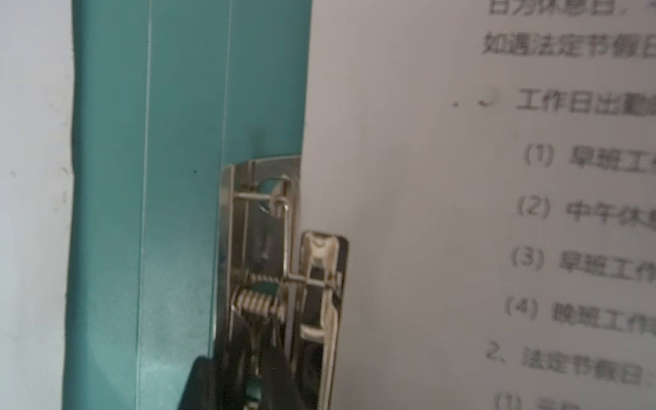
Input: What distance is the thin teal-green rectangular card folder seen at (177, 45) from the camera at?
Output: The camera is 8.6 cm from the thin teal-green rectangular card folder seen at (177, 45).
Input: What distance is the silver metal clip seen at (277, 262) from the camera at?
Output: The camera is 9.3 cm from the silver metal clip seen at (277, 262).
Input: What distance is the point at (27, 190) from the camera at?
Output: The camera is 9.6 cm from the point at (27, 190).
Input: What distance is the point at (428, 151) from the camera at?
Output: The camera is 8.8 cm from the point at (428, 151).
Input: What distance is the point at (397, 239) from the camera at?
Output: The camera is 9.2 cm from the point at (397, 239).
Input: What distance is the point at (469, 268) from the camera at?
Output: The camera is 9.4 cm from the point at (469, 268).
